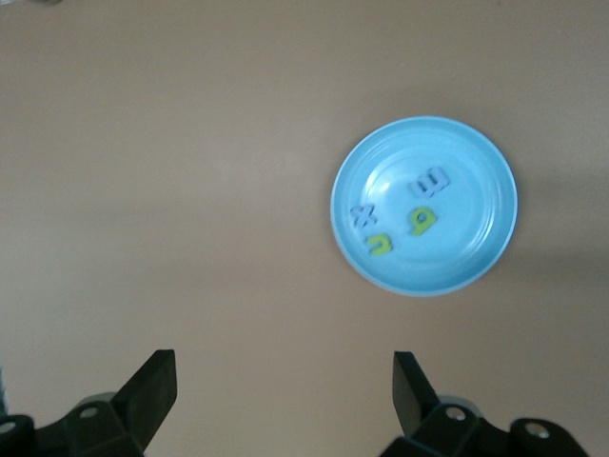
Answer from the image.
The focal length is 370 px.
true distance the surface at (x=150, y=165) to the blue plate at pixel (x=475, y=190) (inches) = 16.9
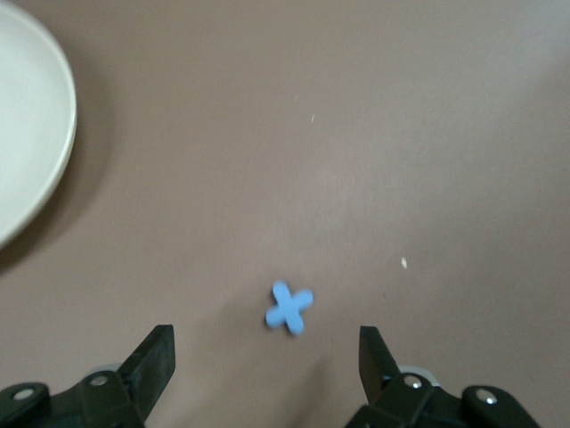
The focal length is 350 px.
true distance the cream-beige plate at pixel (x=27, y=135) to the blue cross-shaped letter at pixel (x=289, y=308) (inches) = 7.7
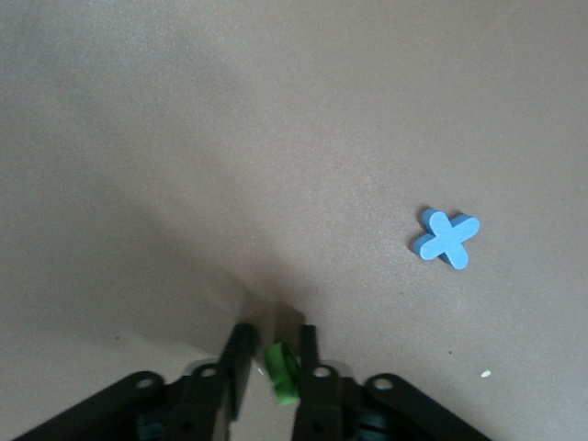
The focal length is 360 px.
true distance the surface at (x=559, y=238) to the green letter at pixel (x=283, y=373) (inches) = 5.7
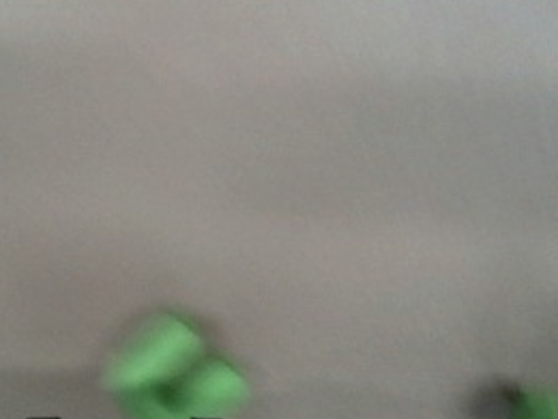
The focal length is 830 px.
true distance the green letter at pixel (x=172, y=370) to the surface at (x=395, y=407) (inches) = 2.0
